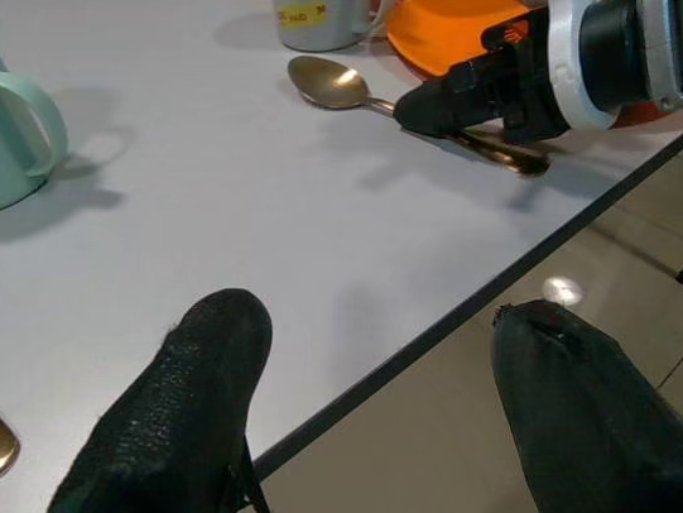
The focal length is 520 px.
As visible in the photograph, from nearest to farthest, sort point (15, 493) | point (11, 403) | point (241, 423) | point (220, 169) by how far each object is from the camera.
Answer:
point (241, 423)
point (15, 493)
point (11, 403)
point (220, 169)

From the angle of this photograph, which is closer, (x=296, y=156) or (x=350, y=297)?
(x=350, y=297)

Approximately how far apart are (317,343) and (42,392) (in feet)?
0.374

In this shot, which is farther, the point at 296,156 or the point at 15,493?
the point at 296,156

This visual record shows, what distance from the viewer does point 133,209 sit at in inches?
11.27

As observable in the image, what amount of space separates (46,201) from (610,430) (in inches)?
12.34

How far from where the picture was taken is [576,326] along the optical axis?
80 millimetres

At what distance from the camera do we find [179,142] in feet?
1.090

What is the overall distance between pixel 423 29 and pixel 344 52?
65mm

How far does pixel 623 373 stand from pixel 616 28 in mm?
183

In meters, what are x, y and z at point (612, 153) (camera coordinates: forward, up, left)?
(0.299, 0.059, -0.157)

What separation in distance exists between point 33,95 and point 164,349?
234 mm

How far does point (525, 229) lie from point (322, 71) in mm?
193

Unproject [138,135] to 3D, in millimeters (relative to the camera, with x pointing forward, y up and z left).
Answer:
(341, 79, 134)

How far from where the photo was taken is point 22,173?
28.6cm

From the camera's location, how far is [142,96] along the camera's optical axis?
14.95 inches

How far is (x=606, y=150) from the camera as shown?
0.301m

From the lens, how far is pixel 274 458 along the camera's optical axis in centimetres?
18.8

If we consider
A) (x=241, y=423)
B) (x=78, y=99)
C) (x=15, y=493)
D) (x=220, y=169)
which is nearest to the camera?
(x=241, y=423)

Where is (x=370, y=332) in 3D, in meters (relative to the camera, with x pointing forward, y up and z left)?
(0.221, -0.033, -0.013)

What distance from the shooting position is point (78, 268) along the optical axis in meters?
0.255

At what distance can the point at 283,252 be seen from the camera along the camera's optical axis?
0.257 m

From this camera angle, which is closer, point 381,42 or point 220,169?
point 220,169
